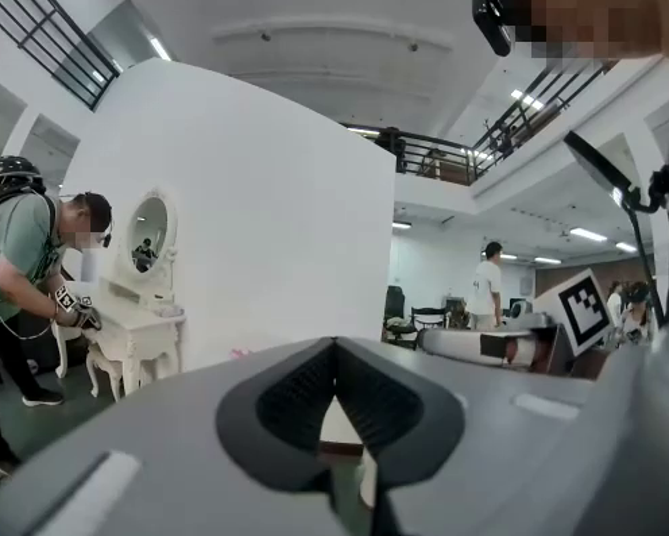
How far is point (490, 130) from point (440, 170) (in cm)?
105.6

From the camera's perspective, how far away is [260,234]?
1195mm

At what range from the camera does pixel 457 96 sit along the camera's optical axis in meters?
2.975

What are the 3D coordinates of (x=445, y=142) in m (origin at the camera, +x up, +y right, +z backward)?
(2.040, 1.865, -2.744)

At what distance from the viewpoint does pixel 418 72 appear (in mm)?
3163

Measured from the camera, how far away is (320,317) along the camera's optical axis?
3.842ft

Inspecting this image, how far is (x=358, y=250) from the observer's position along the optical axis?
1.195m

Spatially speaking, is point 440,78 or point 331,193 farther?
point 440,78

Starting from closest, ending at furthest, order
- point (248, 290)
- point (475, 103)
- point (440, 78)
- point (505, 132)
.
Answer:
point (248, 290) < point (505, 132) < point (440, 78) < point (475, 103)

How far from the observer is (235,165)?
3.999 ft

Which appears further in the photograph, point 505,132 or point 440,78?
point 440,78

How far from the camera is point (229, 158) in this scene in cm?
122.1

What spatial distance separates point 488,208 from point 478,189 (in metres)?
0.342

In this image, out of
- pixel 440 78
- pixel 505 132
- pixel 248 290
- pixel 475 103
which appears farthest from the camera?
pixel 475 103

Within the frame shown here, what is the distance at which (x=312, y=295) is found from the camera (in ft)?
3.863

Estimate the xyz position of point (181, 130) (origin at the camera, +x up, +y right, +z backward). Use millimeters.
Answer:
(1111, -1290, -1226)

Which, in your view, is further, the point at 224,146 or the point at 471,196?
the point at 471,196

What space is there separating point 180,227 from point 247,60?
5.126m

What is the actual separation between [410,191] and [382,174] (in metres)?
1.658

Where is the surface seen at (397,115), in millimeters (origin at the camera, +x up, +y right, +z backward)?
(4152, 1749, -4548)

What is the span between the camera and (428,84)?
3.416 meters

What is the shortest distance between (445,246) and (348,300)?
3740 mm

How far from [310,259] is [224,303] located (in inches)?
23.60
